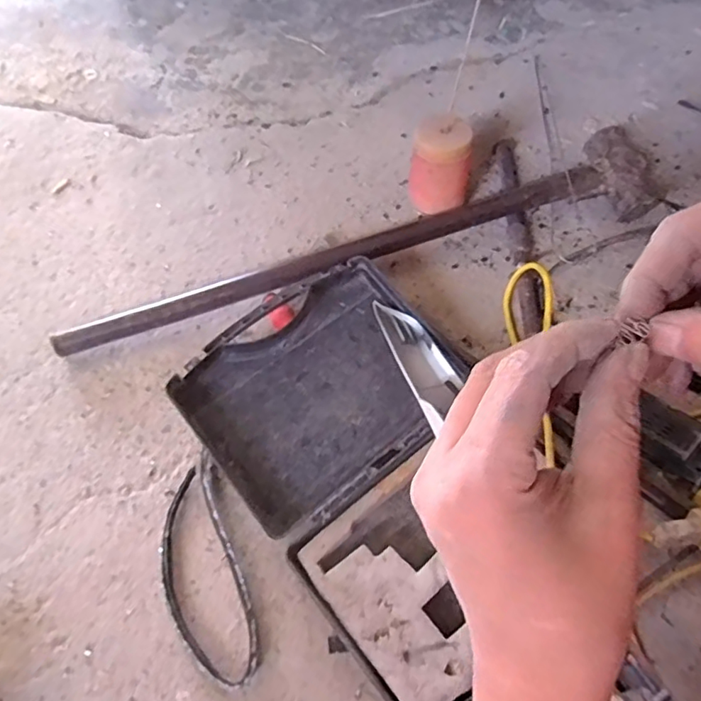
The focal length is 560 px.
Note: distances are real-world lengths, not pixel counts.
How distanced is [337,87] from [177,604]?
0.897 meters

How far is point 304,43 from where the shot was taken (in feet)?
3.618

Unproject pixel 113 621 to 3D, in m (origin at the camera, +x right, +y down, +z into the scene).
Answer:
(-0.245, 0.280, 0.587)

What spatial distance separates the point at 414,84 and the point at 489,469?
1011mm

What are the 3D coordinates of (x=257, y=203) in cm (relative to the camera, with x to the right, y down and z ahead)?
(-14.9, -23.4, 89.2)

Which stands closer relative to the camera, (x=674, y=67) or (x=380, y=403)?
(x=380, y=403)

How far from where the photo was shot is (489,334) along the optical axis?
2.427 ft

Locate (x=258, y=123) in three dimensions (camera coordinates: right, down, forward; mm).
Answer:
(-164, -407, 1001)

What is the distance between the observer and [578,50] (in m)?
1.041

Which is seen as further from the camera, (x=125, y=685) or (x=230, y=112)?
(x=230, y=112)

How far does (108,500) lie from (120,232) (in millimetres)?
425

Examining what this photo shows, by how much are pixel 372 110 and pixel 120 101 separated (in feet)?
1.570

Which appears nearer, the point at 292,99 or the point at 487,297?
the point at 487,297

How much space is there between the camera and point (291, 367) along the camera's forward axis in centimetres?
67.8

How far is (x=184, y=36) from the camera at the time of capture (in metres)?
1.143

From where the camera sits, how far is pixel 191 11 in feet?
3.853

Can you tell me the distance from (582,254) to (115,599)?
2.363ft

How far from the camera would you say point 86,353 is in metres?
0.761

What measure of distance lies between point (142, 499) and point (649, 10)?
4.183 feet

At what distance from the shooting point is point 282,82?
105.8 cm

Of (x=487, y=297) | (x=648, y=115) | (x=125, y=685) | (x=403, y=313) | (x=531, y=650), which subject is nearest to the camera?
(x=531, y=650)

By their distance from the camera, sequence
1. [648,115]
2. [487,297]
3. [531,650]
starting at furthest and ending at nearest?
[648,115], [487,297], [531,650]

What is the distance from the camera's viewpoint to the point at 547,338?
0.620 feet
